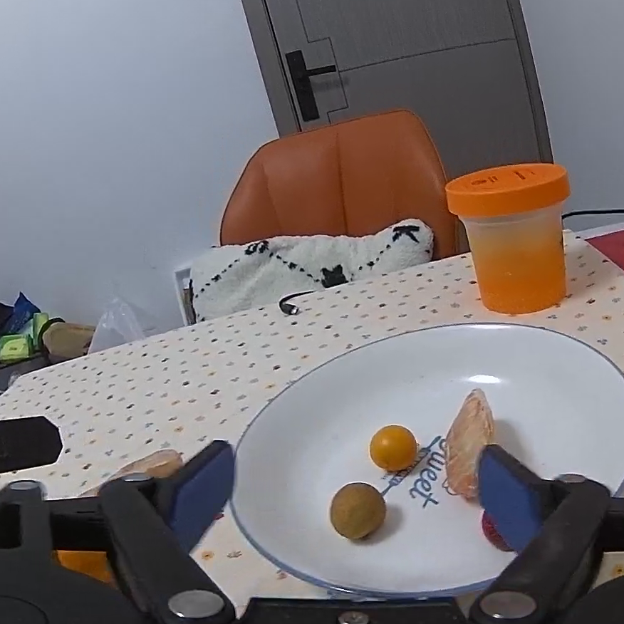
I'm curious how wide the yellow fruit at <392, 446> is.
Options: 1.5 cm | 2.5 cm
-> 2.5 cm
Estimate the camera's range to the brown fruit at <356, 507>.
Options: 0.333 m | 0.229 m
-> 0.229 m
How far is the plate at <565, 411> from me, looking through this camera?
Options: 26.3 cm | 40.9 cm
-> 26.3 cm
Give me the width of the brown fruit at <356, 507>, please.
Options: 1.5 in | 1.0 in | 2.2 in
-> 1.0 in
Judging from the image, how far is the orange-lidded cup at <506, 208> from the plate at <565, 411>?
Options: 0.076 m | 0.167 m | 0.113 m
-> 0.167 m
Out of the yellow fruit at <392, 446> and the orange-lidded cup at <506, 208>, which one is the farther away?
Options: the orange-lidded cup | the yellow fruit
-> the orange-lidded cup
